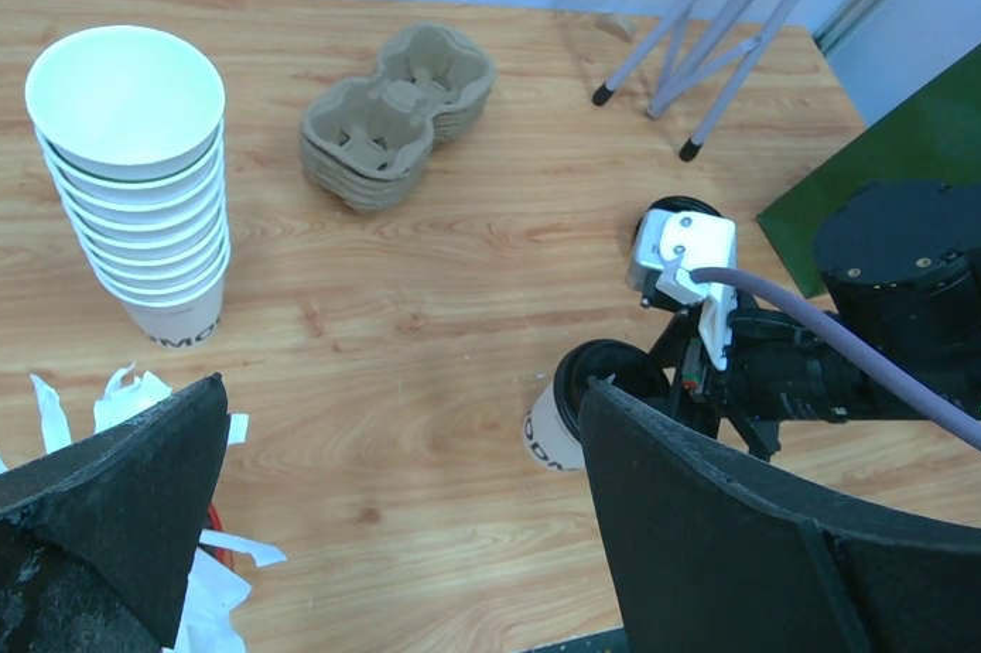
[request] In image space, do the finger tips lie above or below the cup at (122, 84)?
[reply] Below.
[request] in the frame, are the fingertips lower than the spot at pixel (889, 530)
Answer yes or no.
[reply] No.
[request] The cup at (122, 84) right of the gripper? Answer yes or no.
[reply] No.
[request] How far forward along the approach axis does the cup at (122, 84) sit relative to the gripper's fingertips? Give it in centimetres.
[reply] 22.0
